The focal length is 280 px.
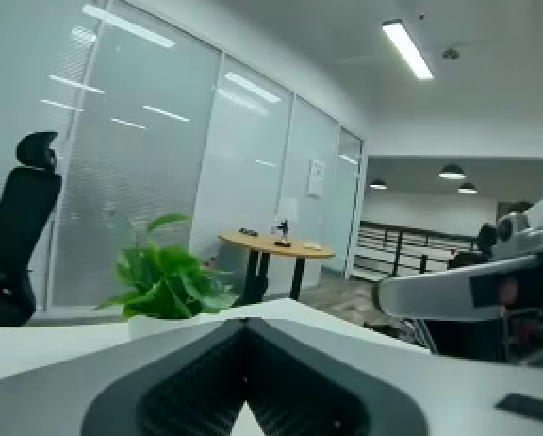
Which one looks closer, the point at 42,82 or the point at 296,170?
the point at 42,82

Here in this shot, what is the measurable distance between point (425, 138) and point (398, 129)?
438mm

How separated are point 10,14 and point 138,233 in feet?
5.893

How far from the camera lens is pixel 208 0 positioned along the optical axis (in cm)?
209.3

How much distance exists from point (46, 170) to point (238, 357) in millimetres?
1370

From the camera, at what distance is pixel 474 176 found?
14.021 ft

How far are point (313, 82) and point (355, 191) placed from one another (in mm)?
1829

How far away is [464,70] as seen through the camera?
3.496 metres

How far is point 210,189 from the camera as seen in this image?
8.075 feet

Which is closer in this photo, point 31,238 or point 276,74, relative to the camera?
point 31,238

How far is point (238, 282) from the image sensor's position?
2678 millimetres

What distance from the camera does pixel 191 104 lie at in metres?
2.187

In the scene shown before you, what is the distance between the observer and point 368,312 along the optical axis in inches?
119.06

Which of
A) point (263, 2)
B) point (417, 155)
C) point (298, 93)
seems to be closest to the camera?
point (263, 2)

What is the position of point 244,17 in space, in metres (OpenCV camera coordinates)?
(-0.235, -1.984, 2.414)

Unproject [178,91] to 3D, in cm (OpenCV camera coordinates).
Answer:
(-74.7, -102.0, 207.6)

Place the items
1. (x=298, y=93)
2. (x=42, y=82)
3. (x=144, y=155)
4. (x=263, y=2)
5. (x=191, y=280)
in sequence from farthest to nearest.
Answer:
1. (x=298, y=93)
2. (x=263, y=2)
3. (x=144, y=155)
4. (x=42, y=82)
5. (x=191, y=280)

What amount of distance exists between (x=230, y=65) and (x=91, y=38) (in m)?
1.276

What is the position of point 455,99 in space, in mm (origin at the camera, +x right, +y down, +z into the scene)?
(2735, -1652, 3634)

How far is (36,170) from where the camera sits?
1.034 m

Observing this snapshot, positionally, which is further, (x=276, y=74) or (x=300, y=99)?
(x=300, y=99)

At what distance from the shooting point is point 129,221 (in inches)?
77.82

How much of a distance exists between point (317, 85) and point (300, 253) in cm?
240.8
